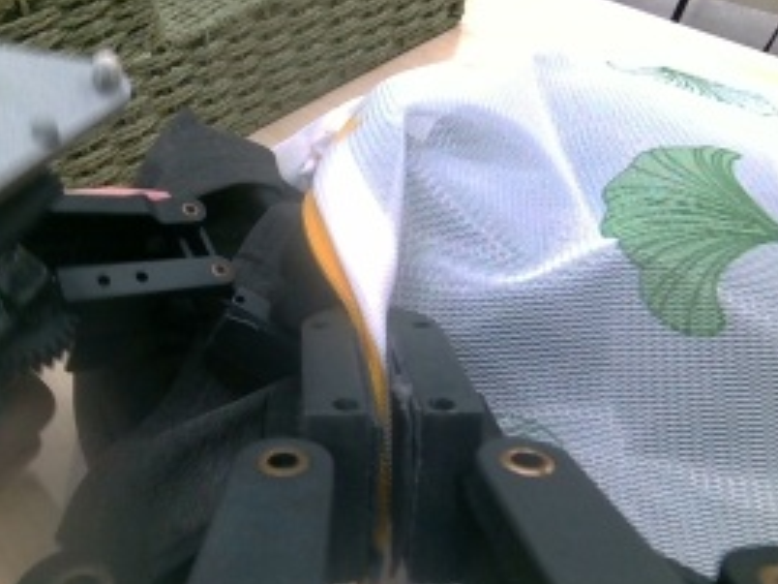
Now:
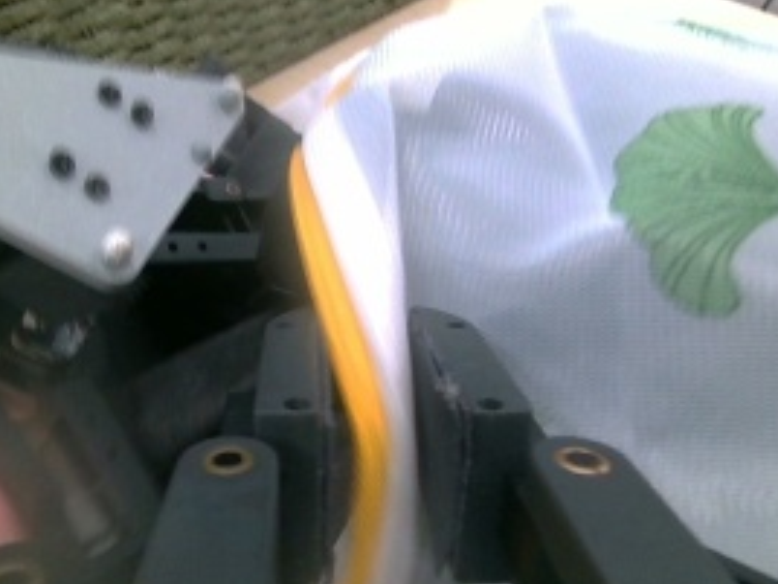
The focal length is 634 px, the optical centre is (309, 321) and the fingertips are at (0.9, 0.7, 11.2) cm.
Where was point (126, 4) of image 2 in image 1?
[150, 52]
